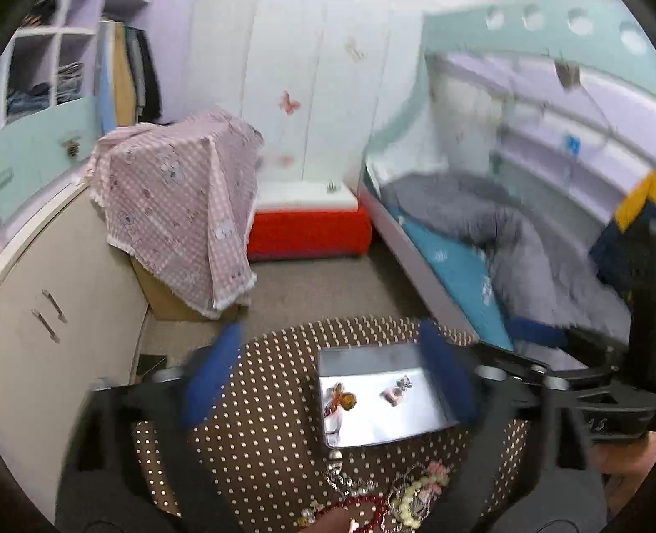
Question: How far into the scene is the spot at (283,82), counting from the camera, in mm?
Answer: 1132 mm

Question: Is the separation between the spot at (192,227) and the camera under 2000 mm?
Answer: yes

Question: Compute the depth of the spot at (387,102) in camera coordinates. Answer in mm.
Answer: 1317 mm

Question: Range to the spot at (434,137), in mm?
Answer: 1508 mm

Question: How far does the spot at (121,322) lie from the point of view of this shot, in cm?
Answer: 75.7 cm

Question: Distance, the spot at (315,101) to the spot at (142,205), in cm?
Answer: 107.9 cm

